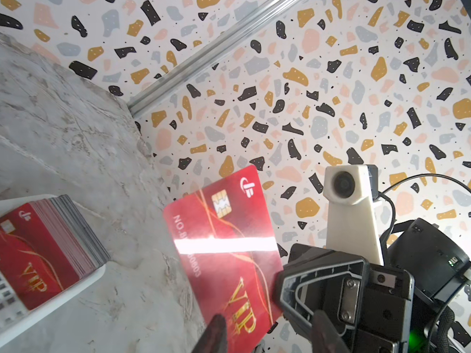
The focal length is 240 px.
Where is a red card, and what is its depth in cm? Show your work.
Location: (219, 221)
Edges: (207, 186), (265, 334)
Size in the image = √((265 − 207)² + (334 − 186)²) = 159 px
Real size ≈ 8.2 cm
Depth = focal length × real size / size in the image = 240 × 8.2 / 159 = 12.4 cm
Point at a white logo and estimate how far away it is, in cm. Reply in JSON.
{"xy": [248, 186], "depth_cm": 12.7}
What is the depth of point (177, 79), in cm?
66.3
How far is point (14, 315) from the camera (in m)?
0.219
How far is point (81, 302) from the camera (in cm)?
28.5
